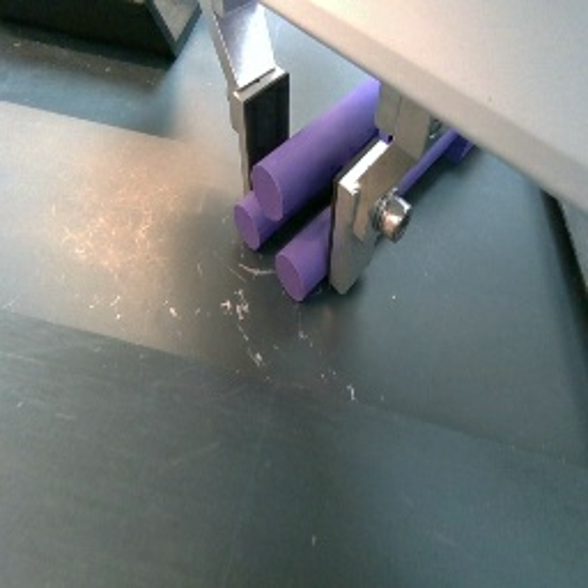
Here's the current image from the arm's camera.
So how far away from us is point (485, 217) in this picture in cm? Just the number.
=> 16.9
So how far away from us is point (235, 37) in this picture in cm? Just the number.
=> 12.3
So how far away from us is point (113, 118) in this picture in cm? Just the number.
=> 18.1
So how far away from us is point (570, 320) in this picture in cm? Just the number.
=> 14.5
